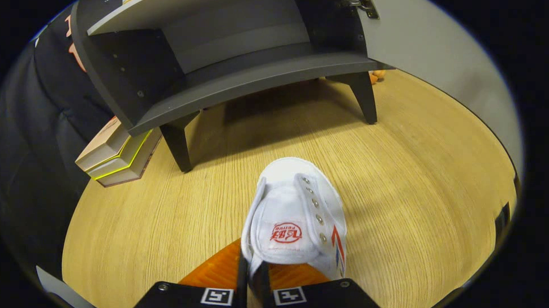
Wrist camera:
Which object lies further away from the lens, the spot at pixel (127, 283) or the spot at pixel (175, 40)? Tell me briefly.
Probably the spot at pixel (175, 40).
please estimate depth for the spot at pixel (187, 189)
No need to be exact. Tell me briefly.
10 in, roughly.
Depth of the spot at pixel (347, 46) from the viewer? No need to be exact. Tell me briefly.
About 10 in.
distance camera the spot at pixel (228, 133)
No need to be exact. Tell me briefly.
Estimated at 13 in.
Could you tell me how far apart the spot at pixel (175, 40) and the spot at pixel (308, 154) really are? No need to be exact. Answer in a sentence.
It comes to 16 in.
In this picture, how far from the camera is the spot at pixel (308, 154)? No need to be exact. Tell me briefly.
Roughly 10 in from the viewpoint.
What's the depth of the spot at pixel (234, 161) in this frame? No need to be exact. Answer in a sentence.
It's about 11 in away.
